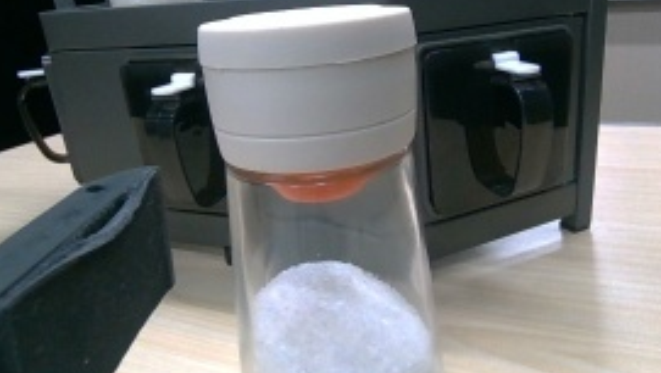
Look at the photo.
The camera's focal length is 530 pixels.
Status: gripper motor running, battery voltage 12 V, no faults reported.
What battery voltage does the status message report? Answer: The reported battery voltage is 12 V.
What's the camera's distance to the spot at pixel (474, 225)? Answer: It's 260 mm away.
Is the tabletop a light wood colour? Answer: Yes, it is.
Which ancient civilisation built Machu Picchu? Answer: The Inca
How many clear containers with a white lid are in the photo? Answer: There is one clear container with a white lid.
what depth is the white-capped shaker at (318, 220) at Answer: Roughly 134 mm from the viewpoint.
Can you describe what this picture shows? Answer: A clear jar with a white lid holds white granules on a light wooden table, in front of a dark rack of black containers with handles.
